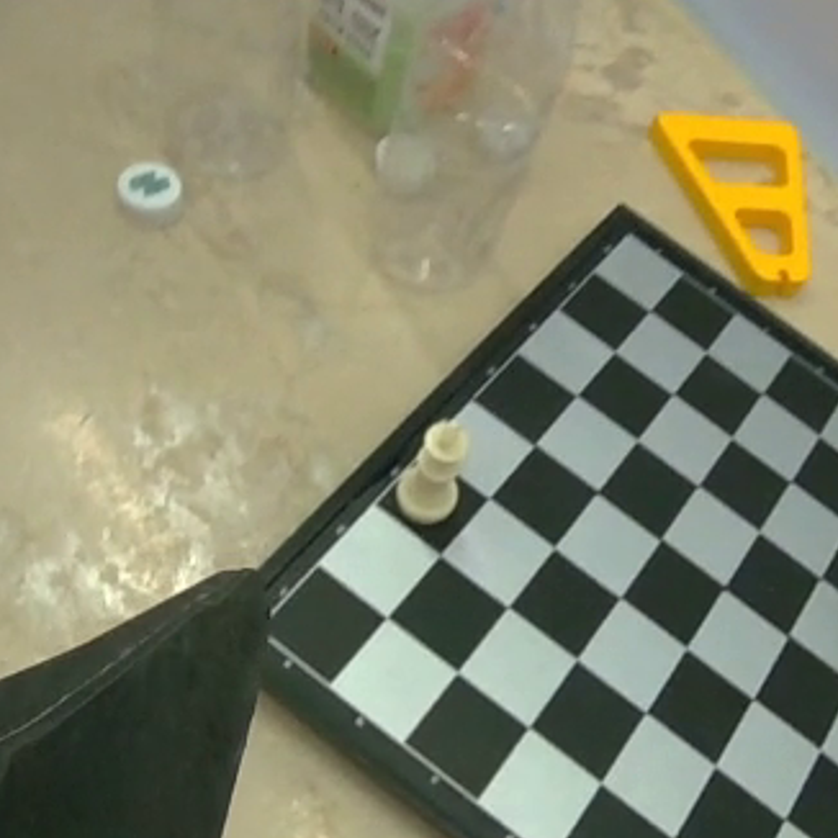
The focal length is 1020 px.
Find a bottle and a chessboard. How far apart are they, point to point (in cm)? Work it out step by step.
Bottle: pixel (489, 68), depth ≈ 38.9 cm
Chessboard: pixel (592, 672), depth ≈ 41.7 cm
Difference across the image ≈ 24.2 cm
Depth difference = 41.7 - 38.9 = 2.8 cm
Distance = √(difference across the image² + depth difference²) = √(24.2² + 2.8²) = 24.4 cm
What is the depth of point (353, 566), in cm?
41.0
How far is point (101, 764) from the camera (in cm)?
9.7
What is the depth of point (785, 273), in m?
0.568
